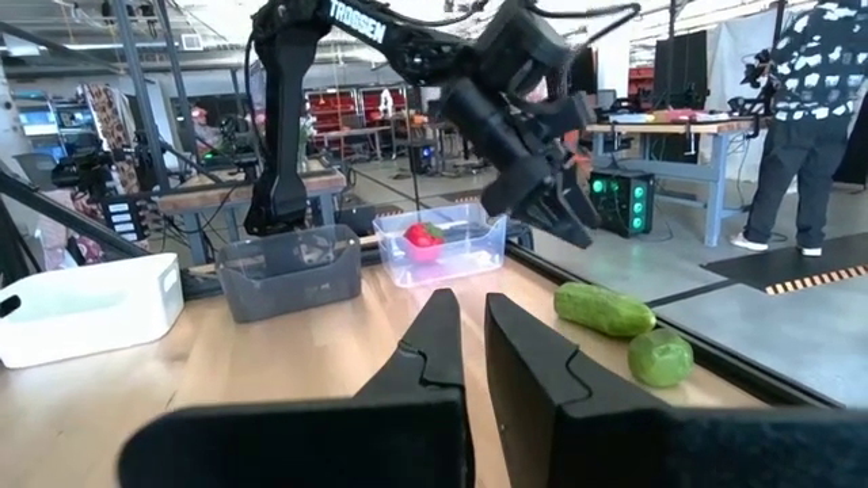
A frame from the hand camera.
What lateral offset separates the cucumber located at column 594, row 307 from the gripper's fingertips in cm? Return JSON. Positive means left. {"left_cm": -16.5}
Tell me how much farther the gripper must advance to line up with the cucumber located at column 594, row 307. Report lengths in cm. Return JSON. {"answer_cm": 32.8}
